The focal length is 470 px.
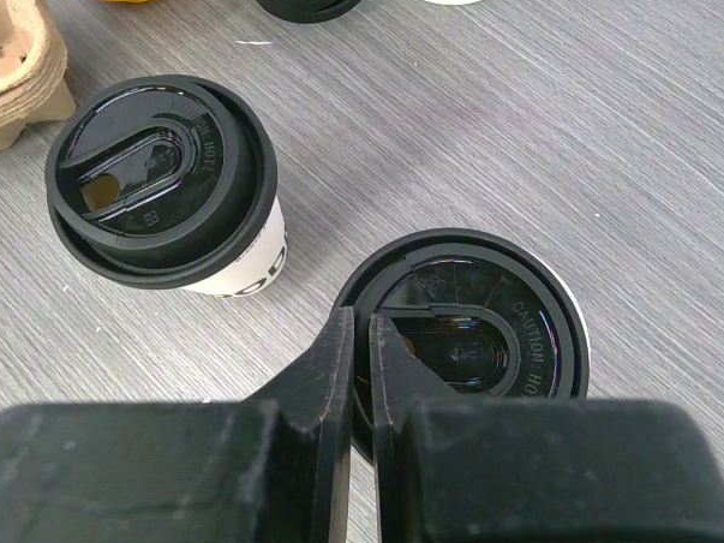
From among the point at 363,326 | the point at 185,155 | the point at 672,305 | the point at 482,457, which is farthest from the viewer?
the point at 672,305

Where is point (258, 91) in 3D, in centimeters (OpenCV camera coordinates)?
(-6.9, -12.1, 31.5)

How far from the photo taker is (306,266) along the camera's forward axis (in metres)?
0.287

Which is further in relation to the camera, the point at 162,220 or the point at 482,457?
the point at 162,220

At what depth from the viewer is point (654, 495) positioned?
30mm

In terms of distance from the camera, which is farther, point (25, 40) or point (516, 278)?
point (25, 40)

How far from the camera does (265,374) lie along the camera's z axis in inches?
10.75

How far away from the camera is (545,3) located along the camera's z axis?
0.324m

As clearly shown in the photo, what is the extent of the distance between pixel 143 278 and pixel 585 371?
0.156 m

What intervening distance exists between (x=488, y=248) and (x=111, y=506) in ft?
0.477

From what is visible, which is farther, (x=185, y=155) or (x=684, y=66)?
(x=684, y=66)

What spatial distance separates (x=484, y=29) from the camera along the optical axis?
321 millimetres

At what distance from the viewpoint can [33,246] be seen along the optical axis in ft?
0.971

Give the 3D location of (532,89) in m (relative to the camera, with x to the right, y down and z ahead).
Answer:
(0.114, -0.121, 0.309)

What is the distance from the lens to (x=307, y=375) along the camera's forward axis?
95mm

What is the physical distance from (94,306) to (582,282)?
0.295m

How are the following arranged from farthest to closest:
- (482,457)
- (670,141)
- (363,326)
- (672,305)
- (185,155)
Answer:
(670,141), (672,305), (185,155), (363,326), (482,457)

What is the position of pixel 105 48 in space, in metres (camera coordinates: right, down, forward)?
(-0.180, -0.156, 0.328)

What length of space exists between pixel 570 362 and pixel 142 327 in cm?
23.9

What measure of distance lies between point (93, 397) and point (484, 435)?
29.9 centimetres

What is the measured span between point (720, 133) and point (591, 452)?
35.7 centimetres

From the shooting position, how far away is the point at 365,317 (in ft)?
0.493

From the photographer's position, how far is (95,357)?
0.279 meters
